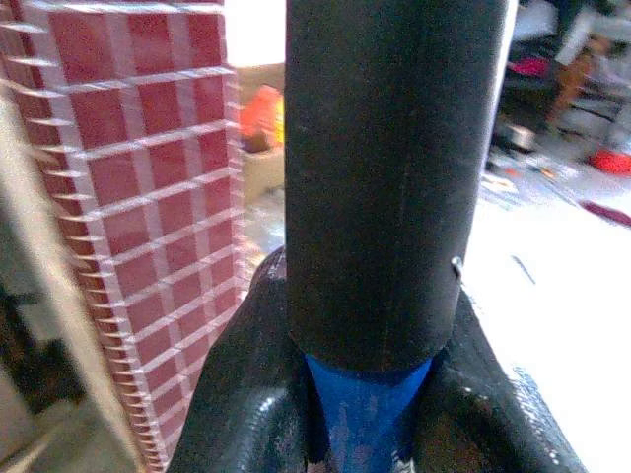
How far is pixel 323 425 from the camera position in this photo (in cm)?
6.3

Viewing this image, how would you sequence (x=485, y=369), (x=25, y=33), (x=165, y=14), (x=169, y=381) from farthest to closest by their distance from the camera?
1. (x=169, y=381)
2. (x=165, y=14)
3. (x=25, y=33)
4. (x=485, y=369)

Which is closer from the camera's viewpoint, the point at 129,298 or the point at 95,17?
the point at 95,17

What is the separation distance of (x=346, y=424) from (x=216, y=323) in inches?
17.22

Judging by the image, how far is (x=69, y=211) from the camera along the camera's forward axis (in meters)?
0.29

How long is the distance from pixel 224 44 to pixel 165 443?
0.46 meters

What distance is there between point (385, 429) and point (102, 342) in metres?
0.39

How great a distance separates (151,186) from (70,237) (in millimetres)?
72

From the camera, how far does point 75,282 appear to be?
354 millimetres

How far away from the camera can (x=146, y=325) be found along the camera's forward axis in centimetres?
38.5

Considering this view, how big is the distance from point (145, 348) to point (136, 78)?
0.26m

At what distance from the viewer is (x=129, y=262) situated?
0.34 metres

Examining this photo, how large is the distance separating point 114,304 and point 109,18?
0.23 m

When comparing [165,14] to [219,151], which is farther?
[219,151]

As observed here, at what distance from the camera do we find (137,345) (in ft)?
1.27

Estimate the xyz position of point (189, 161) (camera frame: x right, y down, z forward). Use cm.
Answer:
(-11.1, -6.3, 34.6)

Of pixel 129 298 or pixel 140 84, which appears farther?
pixel 129 298

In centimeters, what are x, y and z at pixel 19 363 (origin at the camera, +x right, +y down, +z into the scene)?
(-60.5, 26.2, 80.6)

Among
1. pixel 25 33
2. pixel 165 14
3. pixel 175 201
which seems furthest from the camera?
pixel 175 201

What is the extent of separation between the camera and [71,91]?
25.1 cm

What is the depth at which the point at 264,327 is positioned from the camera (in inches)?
2.41

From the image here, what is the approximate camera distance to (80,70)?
0.25 m

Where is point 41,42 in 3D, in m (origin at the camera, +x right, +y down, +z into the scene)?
(-0.159, -0.111, 0.229)
